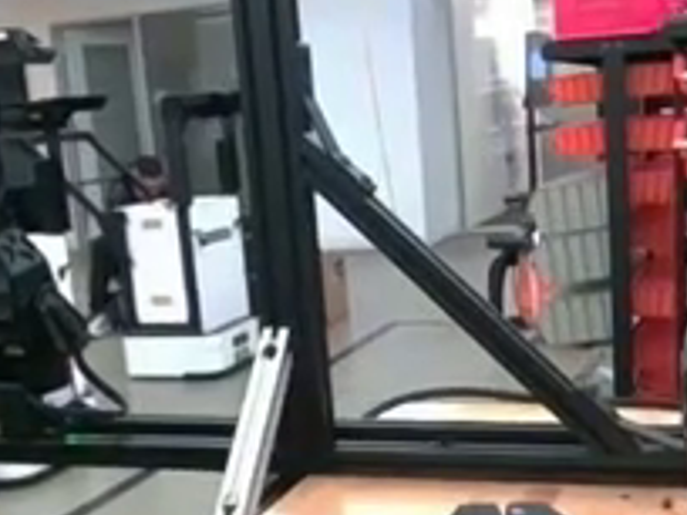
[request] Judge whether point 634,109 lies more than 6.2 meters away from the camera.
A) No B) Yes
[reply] A
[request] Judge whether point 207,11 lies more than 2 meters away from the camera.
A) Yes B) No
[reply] A
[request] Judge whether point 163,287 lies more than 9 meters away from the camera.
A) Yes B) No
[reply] B
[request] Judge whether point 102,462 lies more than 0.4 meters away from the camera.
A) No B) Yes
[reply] B
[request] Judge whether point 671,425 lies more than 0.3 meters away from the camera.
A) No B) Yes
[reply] B
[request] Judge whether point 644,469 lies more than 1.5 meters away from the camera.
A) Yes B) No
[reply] B
